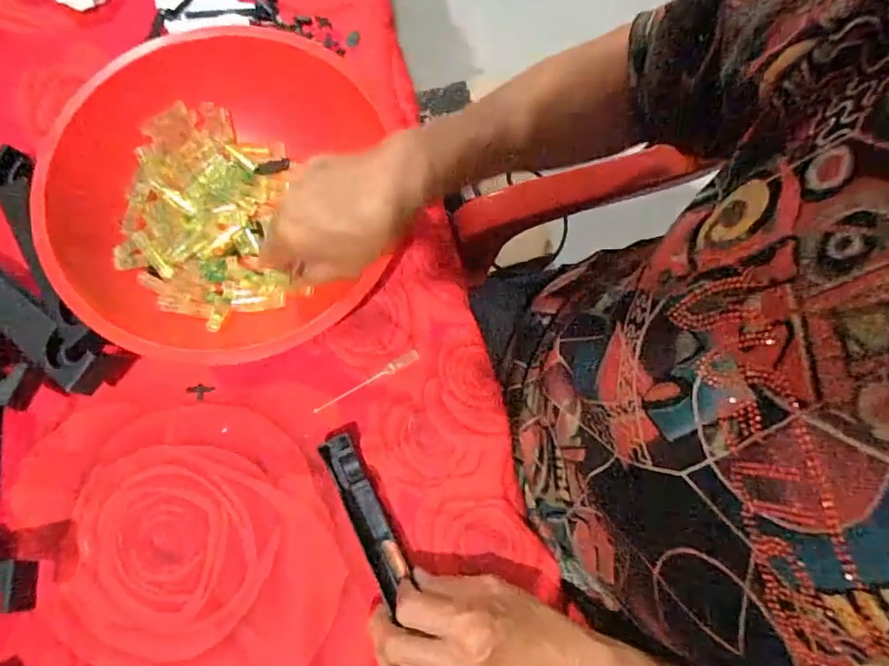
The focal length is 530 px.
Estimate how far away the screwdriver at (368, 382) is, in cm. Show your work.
Edge pixels: (316, 414), (417, 353)
True span parallel to the image plane ≈ 9.0 cm
Span in pixels = sqrt((417 - 316)^2 + (414 - 353)^2) = 118 px
Distance from the camera = focal length * true span / span in pixels = 530 * 9.0 / 118 = 40.4 cm
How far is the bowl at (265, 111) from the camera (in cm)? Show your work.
Edge pixels: (39, 259), (389, 259)
True span parallel to the image plane ≈ 26.3 cm
Span in pixels = 389 - 39 = 350 px
Distance from the camera = focal length * true span / span in pixels = 530 * 26.3 / 350 = 39.8 cm
